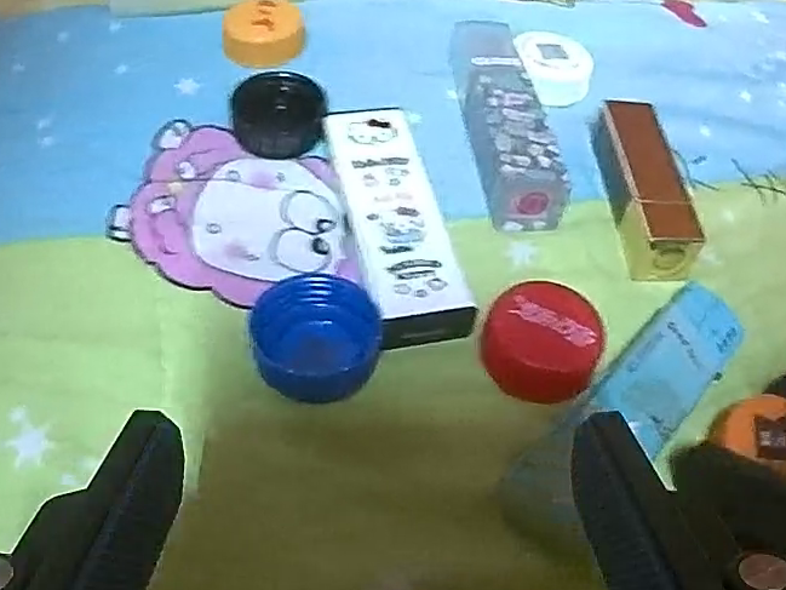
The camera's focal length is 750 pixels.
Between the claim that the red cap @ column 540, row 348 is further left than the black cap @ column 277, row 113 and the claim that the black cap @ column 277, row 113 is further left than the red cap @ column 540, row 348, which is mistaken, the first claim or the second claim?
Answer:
The first claim.
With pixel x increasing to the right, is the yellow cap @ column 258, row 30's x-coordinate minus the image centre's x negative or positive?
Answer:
Negative.
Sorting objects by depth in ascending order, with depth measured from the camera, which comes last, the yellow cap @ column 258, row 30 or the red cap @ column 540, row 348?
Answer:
The yellow cap.
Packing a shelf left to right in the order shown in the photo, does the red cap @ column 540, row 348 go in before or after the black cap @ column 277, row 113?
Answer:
After.
